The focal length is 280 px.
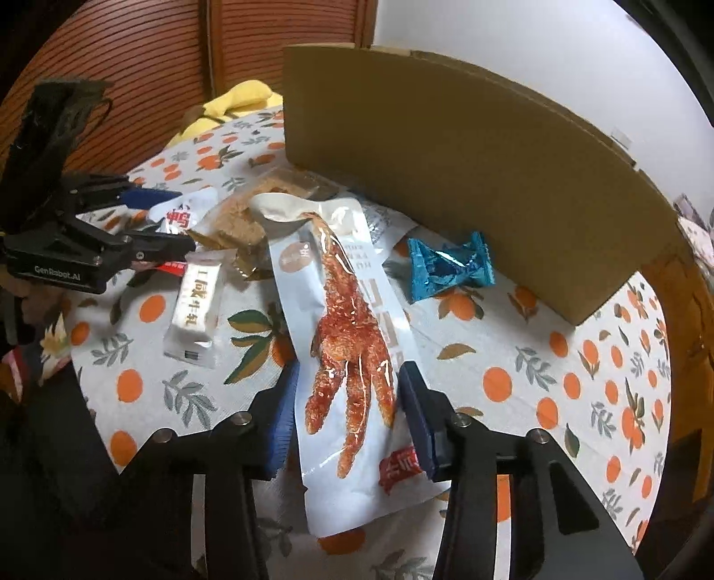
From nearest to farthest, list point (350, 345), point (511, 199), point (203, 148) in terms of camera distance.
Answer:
point (350, 345)
point (511, 199)
point (203, 148)

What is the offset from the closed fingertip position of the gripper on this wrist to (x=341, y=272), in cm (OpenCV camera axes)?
(-0.5, -4.8, 0.3)

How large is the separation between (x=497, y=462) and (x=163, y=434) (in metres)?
0.101

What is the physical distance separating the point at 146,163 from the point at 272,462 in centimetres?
38.6

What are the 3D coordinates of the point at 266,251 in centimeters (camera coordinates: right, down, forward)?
(-5.0, -2.6, 15.6)

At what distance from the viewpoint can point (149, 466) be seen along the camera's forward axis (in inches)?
1.94

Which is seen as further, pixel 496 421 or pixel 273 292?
pixel 273 292

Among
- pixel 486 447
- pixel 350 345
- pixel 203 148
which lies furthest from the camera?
pixel 203 148

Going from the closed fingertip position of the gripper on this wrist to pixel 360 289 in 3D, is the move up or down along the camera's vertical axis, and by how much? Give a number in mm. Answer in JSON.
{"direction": "up", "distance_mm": 40}

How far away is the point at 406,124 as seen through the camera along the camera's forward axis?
15.0cm

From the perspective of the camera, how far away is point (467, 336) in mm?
151

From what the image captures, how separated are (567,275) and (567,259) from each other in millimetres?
14

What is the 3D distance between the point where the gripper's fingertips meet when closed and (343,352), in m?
0.022

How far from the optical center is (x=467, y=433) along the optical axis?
2.74 inches

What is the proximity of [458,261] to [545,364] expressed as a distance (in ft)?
0.296

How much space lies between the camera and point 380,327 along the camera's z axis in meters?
0.123

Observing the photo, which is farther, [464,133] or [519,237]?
[519,237]

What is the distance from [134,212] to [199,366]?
0.191 m

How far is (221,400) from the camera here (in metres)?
0.118

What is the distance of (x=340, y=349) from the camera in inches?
4.40

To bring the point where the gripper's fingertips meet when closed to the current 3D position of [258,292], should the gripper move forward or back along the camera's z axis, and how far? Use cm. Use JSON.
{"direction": "forward", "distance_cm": 2.7}

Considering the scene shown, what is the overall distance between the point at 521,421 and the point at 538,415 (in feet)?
0.047

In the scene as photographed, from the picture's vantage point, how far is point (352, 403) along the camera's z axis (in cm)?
10.3

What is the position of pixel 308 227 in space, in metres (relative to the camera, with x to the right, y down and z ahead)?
(-0.022, -0.036, 0.140)

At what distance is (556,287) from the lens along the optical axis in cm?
15.4

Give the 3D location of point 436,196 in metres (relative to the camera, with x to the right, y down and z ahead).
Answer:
(0.060, -0.069, 0.177)

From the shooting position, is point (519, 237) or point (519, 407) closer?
point (519, 407)
